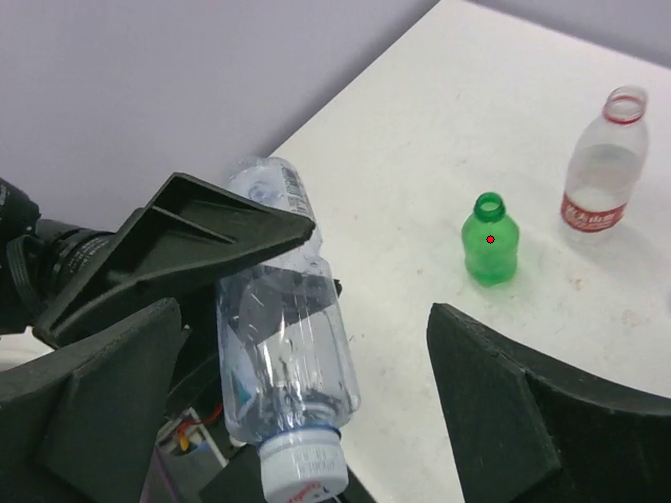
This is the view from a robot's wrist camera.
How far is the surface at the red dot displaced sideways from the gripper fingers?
For the surface at the red dot: 194 millimeters to the right.
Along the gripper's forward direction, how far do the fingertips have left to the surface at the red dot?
238 millimeters ahead.
